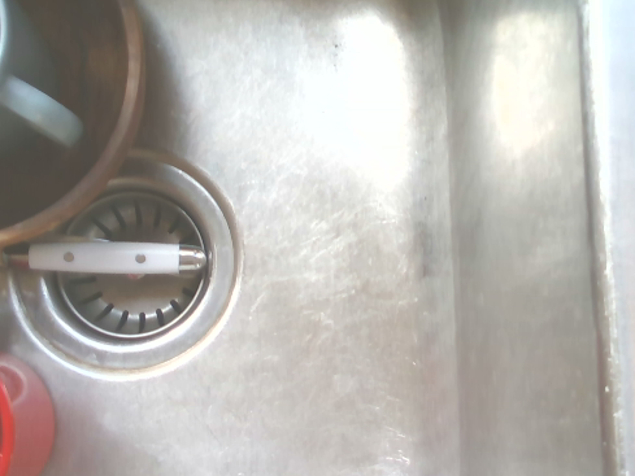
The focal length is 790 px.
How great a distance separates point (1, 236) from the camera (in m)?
0.347

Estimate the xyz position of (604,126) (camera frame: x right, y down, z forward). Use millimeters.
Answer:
(80, -31, 222)

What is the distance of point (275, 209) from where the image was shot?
0.404 m

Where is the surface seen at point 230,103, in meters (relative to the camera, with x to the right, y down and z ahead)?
(-0.045, -0.070, 0.409)

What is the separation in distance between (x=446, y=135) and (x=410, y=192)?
0.034 meters

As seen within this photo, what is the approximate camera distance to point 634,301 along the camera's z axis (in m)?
0.216

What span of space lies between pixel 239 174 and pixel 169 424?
131 millimetres

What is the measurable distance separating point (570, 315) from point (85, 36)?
0.265 metres

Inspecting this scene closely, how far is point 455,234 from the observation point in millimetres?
391

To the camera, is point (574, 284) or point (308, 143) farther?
point (308, 143)

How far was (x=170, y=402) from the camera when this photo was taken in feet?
1.287

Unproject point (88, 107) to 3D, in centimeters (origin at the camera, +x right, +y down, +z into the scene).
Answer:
(-11.0, -6.3, 38.4)

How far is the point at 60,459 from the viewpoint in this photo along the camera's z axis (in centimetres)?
38.9

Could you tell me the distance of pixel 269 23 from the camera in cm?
41.2

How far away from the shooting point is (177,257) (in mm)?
396

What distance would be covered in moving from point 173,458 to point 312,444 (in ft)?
0.226

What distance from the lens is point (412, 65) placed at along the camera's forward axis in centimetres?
40.8

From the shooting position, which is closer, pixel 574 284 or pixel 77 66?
pixel 574 284

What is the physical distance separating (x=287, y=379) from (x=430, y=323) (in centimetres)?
7.7

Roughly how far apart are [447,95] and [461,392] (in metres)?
0.150
